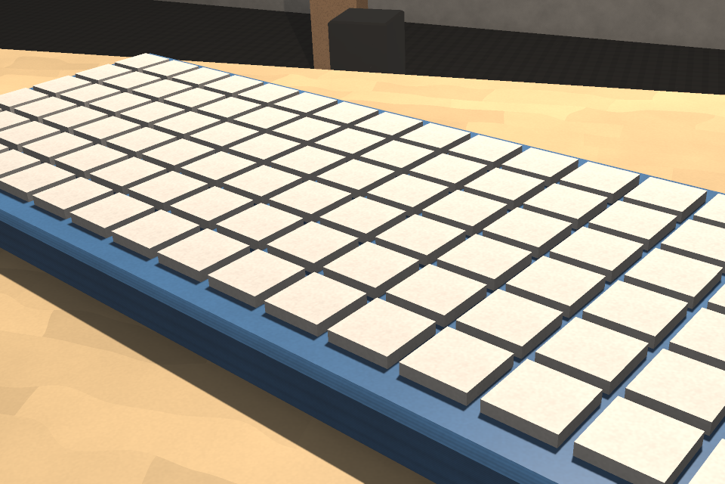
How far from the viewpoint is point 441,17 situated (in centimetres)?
287.8

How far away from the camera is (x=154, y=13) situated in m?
3.194

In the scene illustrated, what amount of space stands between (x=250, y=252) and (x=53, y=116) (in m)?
0.130

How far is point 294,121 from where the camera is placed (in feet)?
0.994

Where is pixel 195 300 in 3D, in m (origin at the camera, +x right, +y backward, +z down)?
(-0.038, -0.203, 0.013)

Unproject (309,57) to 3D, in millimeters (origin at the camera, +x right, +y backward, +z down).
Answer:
(-156, -2613, -538)

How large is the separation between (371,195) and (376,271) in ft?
0.142

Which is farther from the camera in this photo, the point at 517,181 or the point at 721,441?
the point at 517,181

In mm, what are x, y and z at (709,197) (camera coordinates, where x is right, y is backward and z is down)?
(94, -241, -12)

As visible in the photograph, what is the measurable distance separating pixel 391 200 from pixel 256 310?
0.059 m

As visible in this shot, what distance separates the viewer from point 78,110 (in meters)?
0.317

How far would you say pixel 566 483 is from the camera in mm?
147

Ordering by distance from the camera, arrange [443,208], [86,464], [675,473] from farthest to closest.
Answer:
[443,208] → [86,464] → [675,473]

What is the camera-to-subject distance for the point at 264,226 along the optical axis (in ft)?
0.752

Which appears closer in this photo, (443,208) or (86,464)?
(86,464)

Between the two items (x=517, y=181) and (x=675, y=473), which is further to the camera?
(x=517, y=181)

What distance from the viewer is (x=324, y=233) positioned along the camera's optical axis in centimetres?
22.4

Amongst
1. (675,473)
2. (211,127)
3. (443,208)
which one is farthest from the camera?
(211,127)

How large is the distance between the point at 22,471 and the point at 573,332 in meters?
0.113

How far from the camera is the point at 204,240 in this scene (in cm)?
22.4

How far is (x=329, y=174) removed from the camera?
258mm

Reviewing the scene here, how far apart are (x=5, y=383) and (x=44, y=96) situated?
163 millimetres

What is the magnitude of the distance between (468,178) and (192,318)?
0.305 feet
